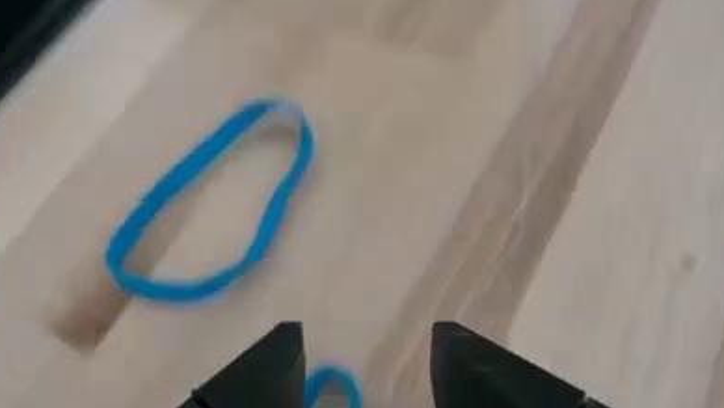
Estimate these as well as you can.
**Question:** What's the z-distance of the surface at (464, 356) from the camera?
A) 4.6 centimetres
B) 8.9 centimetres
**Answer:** B)

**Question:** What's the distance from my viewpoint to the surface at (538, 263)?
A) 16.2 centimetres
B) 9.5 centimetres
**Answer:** A)

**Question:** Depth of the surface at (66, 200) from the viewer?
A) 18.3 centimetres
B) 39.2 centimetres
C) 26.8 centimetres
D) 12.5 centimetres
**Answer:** A)

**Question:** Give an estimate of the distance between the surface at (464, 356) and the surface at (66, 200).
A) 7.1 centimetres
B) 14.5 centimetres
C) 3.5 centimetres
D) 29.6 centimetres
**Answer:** B)

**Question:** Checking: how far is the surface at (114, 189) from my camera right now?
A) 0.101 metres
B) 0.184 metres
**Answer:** B)

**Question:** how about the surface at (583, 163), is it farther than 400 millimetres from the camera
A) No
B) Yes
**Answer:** A)

